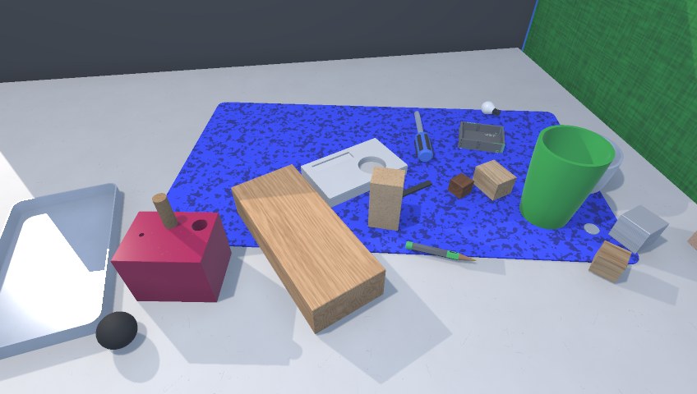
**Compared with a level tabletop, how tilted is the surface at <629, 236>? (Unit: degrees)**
90°.

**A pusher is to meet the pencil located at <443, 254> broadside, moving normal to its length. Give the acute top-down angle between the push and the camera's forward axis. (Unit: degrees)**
17°.

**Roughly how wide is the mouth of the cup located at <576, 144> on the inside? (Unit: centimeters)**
8.1 cm.

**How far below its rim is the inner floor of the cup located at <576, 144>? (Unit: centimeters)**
12.1 cm.

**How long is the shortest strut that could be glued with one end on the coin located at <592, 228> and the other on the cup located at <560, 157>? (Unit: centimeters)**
2.1 cm.

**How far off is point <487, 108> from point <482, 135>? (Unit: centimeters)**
7.8 cm.

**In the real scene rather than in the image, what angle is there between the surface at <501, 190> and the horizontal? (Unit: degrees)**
90°.

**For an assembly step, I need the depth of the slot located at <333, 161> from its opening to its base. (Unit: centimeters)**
0.3 cm.

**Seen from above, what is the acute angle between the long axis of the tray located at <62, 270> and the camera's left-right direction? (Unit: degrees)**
71°.

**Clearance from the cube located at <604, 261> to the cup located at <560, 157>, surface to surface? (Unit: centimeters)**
5.2 cm.

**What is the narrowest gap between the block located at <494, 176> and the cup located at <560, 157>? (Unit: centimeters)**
1.7 cm.

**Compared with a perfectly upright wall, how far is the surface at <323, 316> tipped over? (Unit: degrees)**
0°.

